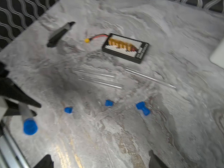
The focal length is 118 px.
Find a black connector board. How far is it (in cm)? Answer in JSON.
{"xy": [124, 47], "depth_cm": 38.7}
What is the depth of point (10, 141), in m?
0.352
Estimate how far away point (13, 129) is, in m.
0.366
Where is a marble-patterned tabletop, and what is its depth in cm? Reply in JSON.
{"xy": [194, 138], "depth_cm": 27.1}
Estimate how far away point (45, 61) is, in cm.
45.3
